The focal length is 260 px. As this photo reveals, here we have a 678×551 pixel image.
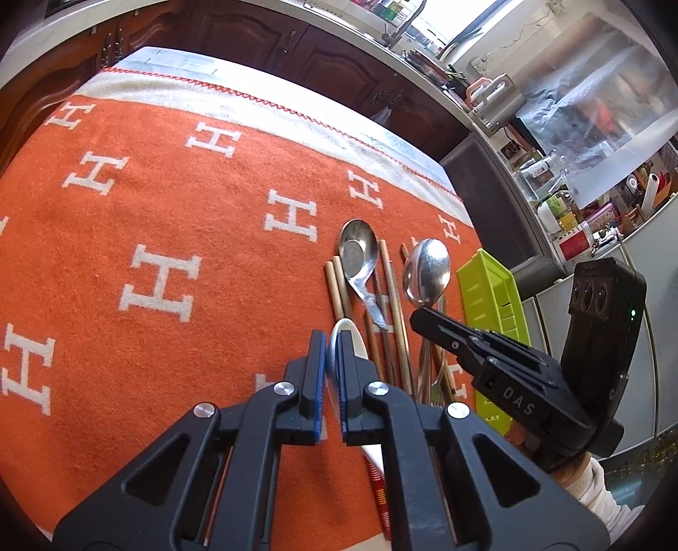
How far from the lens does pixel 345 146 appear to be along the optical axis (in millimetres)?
324

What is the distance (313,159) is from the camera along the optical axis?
0.890ft

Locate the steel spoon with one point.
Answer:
(426, 271)

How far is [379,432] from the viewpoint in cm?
6.8

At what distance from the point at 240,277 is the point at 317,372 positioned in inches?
3.92

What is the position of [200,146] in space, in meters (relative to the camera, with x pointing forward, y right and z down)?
(0.196, -0.118, -0.108)

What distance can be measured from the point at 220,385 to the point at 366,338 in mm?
116

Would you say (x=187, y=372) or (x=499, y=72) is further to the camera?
(x=499, y=72)

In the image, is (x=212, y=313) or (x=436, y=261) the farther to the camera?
(x=436, y=261)

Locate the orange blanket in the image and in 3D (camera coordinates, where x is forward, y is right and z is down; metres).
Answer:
[170,212], at (0.156, -0.115, -0.038)

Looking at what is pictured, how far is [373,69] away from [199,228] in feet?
2.748

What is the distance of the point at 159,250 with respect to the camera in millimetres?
142

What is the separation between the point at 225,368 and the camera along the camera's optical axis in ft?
0.442

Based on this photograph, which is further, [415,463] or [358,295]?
[358,295]

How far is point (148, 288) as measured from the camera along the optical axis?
129 mm

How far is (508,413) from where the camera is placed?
9.0 centimetres

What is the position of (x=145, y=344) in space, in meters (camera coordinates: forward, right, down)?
(0.114, -0.104, 0.044)

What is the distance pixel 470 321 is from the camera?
11.23 inches

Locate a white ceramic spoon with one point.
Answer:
[359,342]

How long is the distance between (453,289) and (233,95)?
37.0cm
